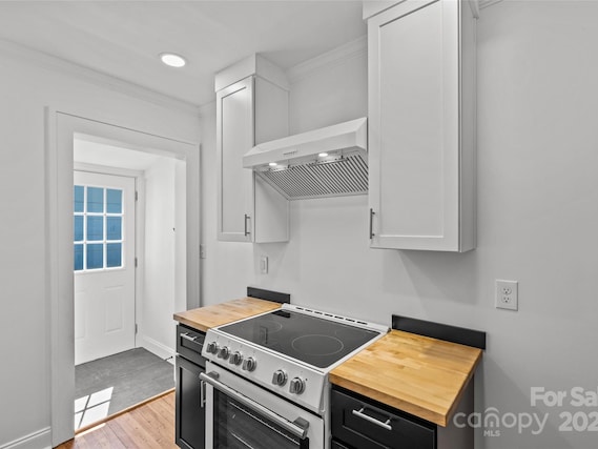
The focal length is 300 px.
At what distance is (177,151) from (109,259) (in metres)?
1.79

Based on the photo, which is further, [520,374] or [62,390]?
[62,390]

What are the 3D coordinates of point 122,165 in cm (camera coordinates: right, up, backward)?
(-204, 68, -352)

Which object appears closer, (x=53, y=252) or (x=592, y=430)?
(x=592, y=430)

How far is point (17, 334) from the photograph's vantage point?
72.5 inches

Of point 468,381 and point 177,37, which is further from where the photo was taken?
point 177,37

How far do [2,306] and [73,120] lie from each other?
1228mm

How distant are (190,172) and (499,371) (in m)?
2.61

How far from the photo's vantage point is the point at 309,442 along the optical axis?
117cm

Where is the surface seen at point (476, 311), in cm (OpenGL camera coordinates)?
(82, -40, -138)

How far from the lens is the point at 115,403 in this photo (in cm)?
253

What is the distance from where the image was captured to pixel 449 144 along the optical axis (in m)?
1.21

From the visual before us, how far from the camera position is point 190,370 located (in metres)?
1.83

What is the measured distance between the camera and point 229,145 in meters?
2.07

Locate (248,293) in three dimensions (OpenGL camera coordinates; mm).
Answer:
(-396, -548, -2388)

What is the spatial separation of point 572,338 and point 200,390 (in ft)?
5.97

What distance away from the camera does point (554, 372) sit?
1216mm

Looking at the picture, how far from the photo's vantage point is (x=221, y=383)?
5.01 feet

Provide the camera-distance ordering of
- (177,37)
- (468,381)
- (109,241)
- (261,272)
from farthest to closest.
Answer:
(109,241) > (261,272) > (177,37) > (468,381)

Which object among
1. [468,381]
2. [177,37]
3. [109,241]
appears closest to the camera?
[468,381]

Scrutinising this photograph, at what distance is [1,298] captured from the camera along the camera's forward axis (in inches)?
70.4

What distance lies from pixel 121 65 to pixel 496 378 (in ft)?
9.23

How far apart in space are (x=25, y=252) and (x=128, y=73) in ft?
4.46
